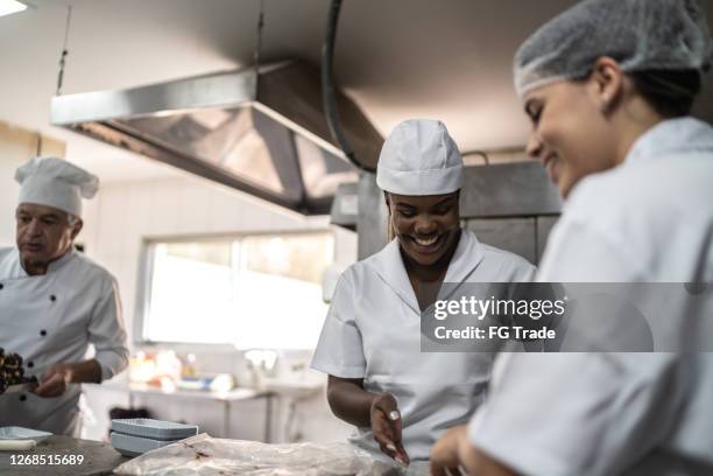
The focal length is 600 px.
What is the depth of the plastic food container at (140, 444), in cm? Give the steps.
Edges: (110, 433), (176, 441)
Actual size ≈ 16.4 cm
Size in pixels = √((176 − 110)² + (441 − 433)²) = 66 px
Distance = focal length × actual size / size in pixels = 600 × 16.4 / 66 = 149.1 cm
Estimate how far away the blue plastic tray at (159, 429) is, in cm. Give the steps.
Edges: (110, 421), (197, 434)
Actual size ≈ 21.8 cm
Size in pixels = √((197 − 110)² + (434 − 421)²) = 88 px
Distance = focal length × actual size / size in pixels = 600 × 21.8 / 88 = 148.6 cm
